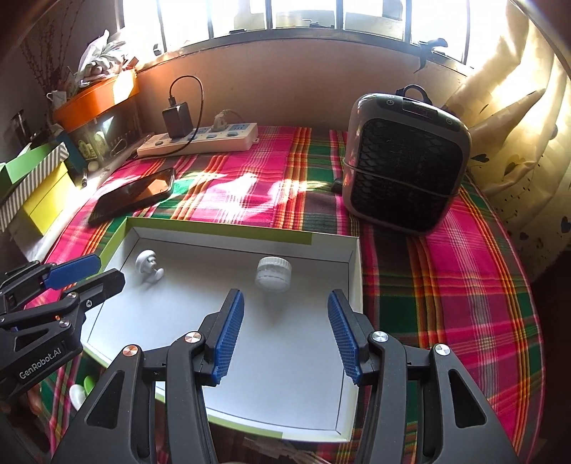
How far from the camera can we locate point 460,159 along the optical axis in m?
0.128

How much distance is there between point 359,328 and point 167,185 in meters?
0.298

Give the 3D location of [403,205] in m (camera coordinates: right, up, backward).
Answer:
(0.112, 0.032, -0.183)

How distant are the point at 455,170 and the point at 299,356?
19.5 cm

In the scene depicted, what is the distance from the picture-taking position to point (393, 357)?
6.3 centimetres

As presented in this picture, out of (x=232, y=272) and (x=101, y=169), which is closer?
(x=232, y=272)

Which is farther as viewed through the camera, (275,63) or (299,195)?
(275,63)

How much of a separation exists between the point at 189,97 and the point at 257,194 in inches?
15.29

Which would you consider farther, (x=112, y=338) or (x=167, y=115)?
(x=167, y=115)

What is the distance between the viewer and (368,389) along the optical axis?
122 millimetres

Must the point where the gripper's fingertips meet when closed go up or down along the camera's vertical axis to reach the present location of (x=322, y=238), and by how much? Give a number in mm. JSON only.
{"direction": "up", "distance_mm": 37}

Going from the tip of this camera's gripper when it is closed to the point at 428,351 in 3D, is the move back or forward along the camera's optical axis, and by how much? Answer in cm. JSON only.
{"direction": "back", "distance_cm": 6.2}

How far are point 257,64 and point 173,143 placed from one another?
0.785 feet

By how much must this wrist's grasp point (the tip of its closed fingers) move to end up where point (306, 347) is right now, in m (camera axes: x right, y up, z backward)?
(0.015, -0.042, -0.017)

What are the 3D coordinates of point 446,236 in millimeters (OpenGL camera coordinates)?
(193, 3, -210)

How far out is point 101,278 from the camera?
10.8 cm

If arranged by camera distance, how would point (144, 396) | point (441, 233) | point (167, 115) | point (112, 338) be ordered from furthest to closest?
point (167, 115) > point (441, 233) > point (112, 338) > point (144, 396)

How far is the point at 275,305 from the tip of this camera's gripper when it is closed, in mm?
44

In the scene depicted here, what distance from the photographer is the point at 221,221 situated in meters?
0.234

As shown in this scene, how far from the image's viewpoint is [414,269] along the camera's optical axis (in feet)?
0.607

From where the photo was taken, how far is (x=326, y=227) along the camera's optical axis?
224 millimetres

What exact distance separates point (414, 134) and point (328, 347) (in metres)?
0.177

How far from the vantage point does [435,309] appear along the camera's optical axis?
0.511 feet

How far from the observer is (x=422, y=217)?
180 mm

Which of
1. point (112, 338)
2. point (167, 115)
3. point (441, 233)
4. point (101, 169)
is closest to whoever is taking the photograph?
point (112, 338)

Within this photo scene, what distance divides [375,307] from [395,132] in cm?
14.4

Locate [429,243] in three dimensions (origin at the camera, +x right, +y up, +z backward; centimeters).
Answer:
(16.0, -0.5, -20.4)
